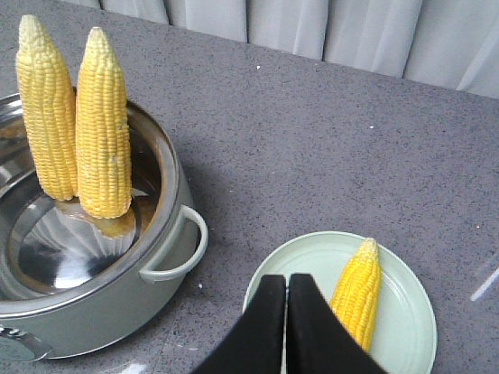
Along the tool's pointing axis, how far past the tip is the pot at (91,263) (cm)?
30.4 cm
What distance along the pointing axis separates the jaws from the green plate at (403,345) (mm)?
255 mm
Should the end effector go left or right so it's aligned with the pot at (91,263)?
left
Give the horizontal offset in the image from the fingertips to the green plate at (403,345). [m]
0.118 m to the right
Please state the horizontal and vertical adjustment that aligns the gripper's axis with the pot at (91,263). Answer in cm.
19.5 cm to the left, then 16.0 cm down
